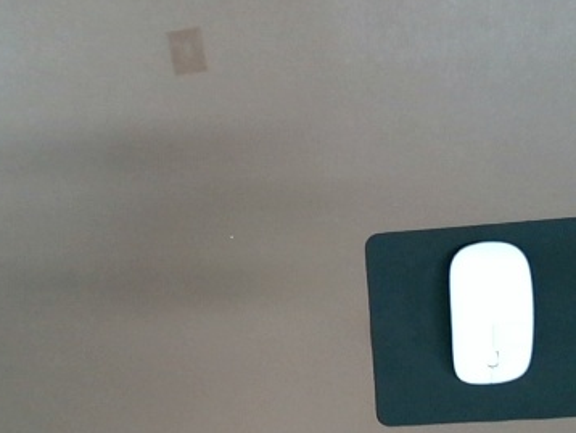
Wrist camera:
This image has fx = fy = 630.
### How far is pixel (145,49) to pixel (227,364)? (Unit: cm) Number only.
24.8

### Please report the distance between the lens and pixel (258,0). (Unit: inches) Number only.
17.0

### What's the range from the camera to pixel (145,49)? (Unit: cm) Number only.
44.2

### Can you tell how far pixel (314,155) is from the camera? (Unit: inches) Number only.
17.8

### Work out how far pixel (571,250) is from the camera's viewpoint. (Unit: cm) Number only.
45.9

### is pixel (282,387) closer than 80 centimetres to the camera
Yes.

